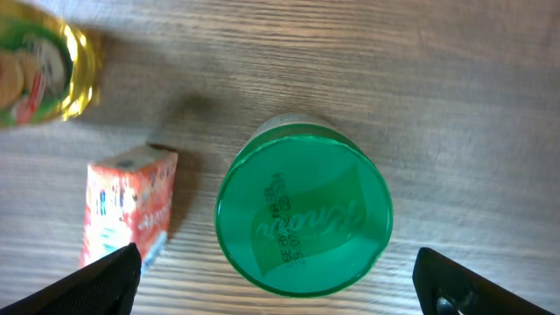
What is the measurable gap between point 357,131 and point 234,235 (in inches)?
4.28

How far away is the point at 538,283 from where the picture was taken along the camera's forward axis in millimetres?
201

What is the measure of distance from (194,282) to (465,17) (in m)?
0.248

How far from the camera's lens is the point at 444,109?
175 millimetres

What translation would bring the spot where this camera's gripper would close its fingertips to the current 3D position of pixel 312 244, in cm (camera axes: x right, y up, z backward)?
(1.4, 0.2, -1.3)

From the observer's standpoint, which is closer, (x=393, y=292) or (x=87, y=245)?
(x=87, y=245)

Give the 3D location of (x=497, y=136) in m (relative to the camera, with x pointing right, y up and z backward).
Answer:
(0.139, 0.013, -0.178)

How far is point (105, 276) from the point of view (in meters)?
0.076

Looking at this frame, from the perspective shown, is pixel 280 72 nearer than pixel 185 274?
Yes

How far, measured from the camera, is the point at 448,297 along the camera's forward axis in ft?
0.252

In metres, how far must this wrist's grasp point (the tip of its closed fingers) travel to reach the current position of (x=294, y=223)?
0.016

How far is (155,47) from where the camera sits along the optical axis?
0.561ft

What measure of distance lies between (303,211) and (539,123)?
174 millimetres

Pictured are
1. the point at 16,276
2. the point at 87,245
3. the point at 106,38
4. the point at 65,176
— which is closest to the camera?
the point at 87,245

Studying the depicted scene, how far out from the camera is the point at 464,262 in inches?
7.84

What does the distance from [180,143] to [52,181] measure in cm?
9.6

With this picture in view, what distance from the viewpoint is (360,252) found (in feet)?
0.354

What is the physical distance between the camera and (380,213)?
10.5 cm

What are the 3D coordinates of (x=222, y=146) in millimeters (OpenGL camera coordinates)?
(-35, 7, -184)

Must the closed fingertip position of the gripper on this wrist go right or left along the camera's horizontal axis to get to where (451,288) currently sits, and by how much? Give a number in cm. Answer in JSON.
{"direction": "right", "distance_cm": 4.7}

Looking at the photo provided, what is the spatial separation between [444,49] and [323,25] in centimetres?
7.3

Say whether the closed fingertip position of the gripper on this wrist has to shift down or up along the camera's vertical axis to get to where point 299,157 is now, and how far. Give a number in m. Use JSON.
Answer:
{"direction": "up", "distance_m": 0.034}

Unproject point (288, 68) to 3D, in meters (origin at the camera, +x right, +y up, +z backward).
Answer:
(0.007, 0.053, -0.172)

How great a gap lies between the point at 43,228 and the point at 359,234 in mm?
223

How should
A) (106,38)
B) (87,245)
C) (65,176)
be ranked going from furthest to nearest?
(65,176) > (106,38) > (87,245)

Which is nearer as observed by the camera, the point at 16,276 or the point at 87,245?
the point at 87,245

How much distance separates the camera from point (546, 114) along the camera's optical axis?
0.173 meters
